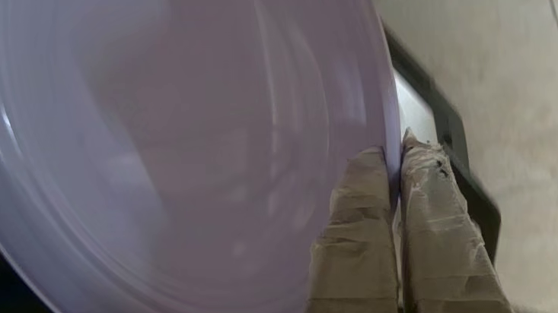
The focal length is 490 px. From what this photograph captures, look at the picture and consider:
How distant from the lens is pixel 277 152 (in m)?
0.186

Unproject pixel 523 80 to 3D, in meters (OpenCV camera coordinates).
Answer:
(0.325, -0.103, 0.617)

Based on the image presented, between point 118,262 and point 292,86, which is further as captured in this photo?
point 118,262

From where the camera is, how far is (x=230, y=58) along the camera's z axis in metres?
0.187

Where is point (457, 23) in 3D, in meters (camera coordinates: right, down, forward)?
(0.238, -0.177, 0.630)

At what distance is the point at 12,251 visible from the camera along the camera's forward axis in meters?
0.205

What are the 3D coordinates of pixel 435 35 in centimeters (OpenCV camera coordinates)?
(21.3, -16.5, 65.0)

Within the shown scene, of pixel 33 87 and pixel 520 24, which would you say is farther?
pixel 520 24

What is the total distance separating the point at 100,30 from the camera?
0.664 feet

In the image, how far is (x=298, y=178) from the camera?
180mm

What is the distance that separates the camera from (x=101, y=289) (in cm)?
21.0

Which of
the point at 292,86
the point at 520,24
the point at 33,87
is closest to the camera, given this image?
the point at 292,86

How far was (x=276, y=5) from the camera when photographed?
0.167 m

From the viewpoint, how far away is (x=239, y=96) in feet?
0.625

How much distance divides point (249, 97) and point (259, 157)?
0.023 m

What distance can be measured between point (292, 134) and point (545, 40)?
1.793 ft

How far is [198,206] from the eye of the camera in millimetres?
209

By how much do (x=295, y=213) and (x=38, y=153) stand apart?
10.9cm

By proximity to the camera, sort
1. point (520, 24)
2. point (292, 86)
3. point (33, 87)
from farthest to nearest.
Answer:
1. point (520, 24)
2. point (33, 87)
3. point (292, 86)

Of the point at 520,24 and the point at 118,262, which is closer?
the point at 118,262

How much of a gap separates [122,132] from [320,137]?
9.0cm

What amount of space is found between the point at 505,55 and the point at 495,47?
17mm

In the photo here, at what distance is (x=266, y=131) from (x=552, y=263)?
675 millimetres
